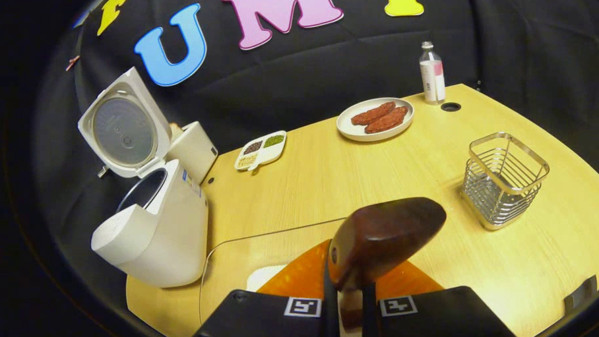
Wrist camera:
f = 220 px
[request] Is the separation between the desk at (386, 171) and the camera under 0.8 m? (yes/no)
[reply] yes
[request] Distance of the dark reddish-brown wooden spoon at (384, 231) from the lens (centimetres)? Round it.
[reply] 6 cm
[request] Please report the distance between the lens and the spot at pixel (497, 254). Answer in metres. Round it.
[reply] 0.15 m
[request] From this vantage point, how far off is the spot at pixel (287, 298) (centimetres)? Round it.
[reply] 7 cm
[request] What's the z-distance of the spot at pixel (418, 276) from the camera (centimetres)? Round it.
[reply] 8 cm
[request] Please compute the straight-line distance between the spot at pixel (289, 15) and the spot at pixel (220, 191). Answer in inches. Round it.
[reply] 25 in
